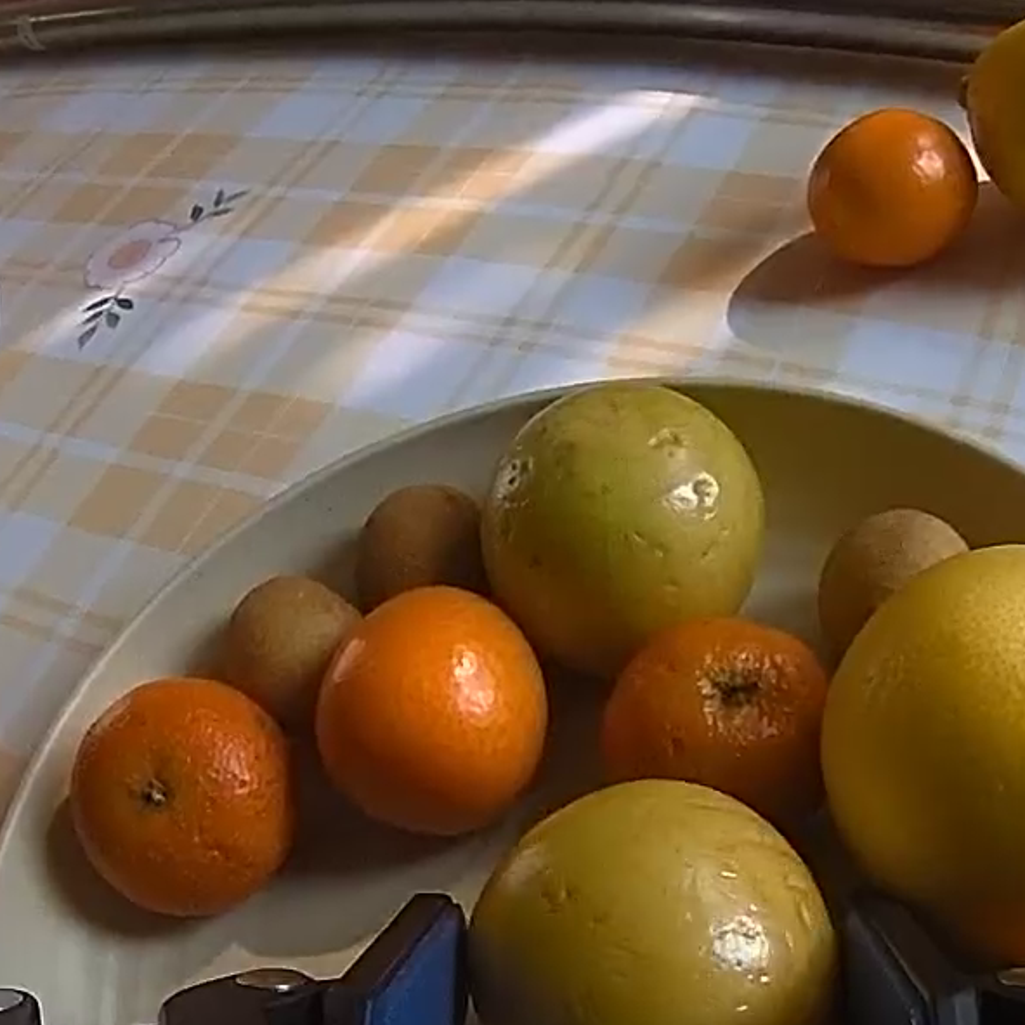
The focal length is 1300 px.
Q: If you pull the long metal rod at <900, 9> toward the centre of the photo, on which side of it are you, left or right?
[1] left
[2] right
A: [1]
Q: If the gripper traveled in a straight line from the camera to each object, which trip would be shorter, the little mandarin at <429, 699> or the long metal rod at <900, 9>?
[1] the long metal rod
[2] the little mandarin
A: [2]
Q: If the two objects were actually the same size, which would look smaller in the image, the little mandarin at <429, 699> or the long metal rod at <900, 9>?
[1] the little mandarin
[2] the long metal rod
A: [2]
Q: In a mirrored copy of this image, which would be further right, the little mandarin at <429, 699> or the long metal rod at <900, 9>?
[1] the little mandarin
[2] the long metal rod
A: [1]
